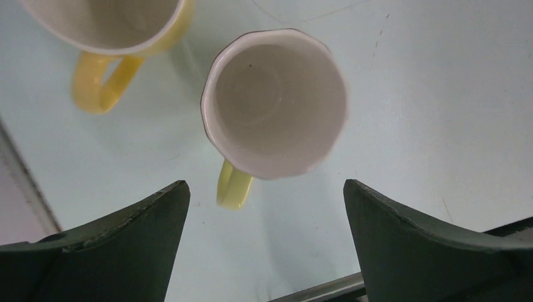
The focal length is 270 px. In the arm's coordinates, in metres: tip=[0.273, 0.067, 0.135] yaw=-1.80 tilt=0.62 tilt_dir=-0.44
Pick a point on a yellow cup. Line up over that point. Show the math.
Yellow cup: at (119, 29)
Going straight down, the gripper lands at: (263, 181)
Offset right in the image: about -0.105 m
Offset up in the image: about 0.096 m
Image right, in the arm's axes = (cos(yaw), sin(yaw)) = (cos(-1.80), sin(-1.80)) = (-0.227, -0.974)
Image up, in the arm's axes = (-sin(yaw), cos(yaw)) = (0.974, -0.227)
Move = offset right * image right + offset up * image up = -0.105 * (-0.227, -0.974) + 0.096 * (0.974, -0.227) = (0.117, 0.080) m
Goal = tip + move = (0.273, 0.067) + (0.117, 0.080) = (0.390, 0.147) m
Distance to move = sqrt(0.117^2 + 0.080^2) = 0.142 m
Lined up already (within 0.02 m)? 0.142 >= 0.02, so no
